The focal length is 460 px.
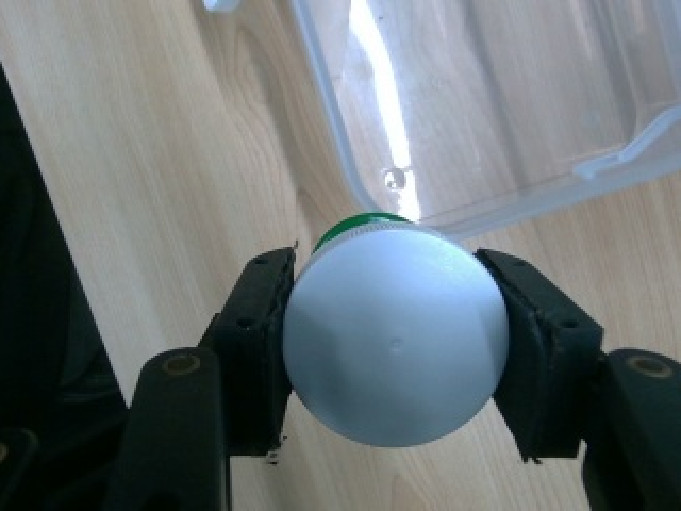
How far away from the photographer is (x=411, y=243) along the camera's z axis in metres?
0.080

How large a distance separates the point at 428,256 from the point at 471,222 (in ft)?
0.640

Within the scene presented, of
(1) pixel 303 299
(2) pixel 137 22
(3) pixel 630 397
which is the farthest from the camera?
(2) pixel 137 22

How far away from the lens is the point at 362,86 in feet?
0.851

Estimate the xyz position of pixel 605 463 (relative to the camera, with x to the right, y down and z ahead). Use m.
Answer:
(0.039, 0.031, 0.067)

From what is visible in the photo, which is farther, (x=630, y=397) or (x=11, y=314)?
(x=11, y=314)

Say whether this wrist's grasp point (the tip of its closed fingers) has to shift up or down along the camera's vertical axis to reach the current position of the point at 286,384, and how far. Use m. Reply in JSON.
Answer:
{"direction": "down", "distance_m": 0.017}

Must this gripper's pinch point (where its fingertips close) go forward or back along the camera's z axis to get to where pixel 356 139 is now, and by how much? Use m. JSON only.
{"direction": "forward", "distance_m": 0.148}

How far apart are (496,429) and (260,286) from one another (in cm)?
23.2

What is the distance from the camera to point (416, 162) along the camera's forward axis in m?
0.262

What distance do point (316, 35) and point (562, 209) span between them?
17.2cm

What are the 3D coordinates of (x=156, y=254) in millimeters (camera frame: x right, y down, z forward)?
(-103, -1, 260)

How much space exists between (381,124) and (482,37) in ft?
0.249

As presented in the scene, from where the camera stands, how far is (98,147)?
0.844 feet

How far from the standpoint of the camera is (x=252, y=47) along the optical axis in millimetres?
257

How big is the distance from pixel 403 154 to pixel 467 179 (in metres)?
0.039

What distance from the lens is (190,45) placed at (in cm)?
25.6

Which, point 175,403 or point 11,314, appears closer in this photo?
point 175,403

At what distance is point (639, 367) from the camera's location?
0.068 metres

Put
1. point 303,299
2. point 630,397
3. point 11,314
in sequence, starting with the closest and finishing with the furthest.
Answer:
point 630,397 → point 303,299 → point 11,314

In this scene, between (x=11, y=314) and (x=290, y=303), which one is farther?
(x=11, y=314)

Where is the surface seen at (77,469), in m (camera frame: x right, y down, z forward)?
(-0.036, 0.029, 0.063)

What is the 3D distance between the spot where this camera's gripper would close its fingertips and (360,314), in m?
0.033

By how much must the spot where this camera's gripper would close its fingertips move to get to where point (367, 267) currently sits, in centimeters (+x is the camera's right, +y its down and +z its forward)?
(-0.5, -0.4, -3.2)

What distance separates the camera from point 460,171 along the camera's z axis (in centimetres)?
26.3

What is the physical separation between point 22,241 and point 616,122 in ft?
1.255

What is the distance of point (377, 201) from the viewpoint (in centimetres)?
26.3
